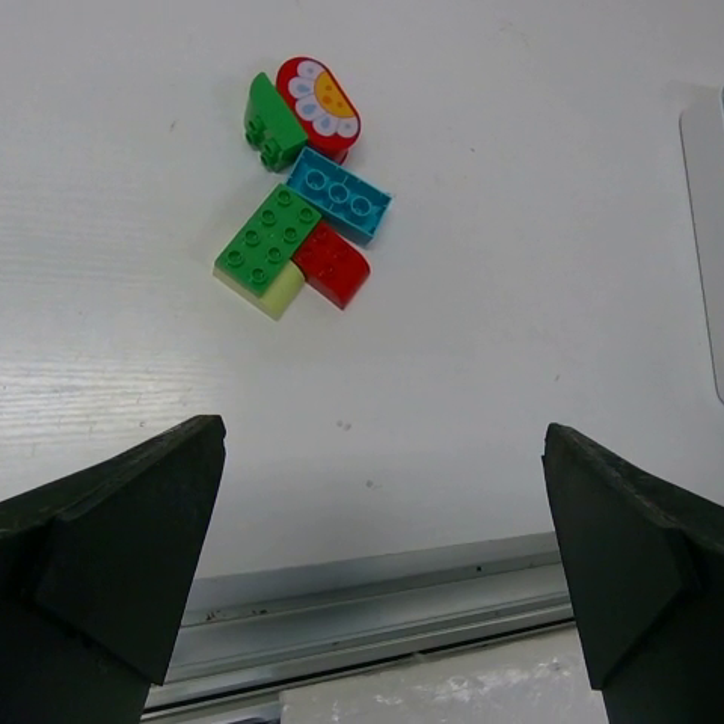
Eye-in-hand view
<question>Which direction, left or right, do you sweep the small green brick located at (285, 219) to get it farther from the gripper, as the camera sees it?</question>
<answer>left</answer>
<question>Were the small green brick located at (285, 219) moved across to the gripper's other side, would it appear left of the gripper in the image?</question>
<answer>no</answer>
